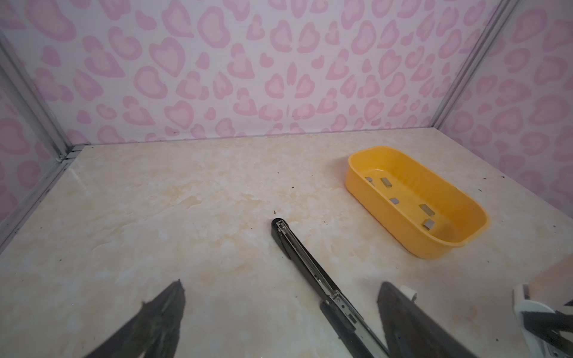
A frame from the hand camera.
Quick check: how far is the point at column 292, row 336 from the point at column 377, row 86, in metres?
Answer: 0.671 meters
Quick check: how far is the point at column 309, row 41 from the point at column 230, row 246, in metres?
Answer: 0.500 meters
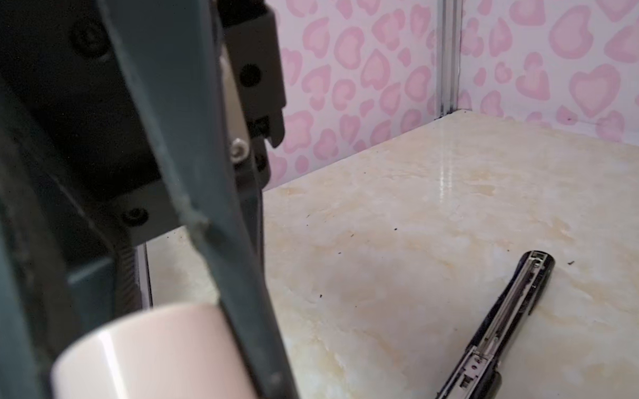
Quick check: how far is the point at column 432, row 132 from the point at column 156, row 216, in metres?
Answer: 0.710 meters
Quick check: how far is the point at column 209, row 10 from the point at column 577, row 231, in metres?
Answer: 0.482 meters
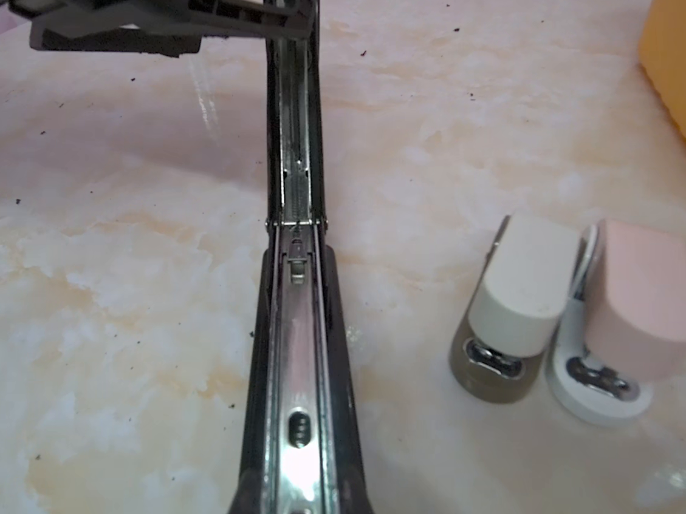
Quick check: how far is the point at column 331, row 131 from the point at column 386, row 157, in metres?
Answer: 0.043 meters
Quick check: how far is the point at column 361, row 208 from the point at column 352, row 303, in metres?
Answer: 0.056 meters
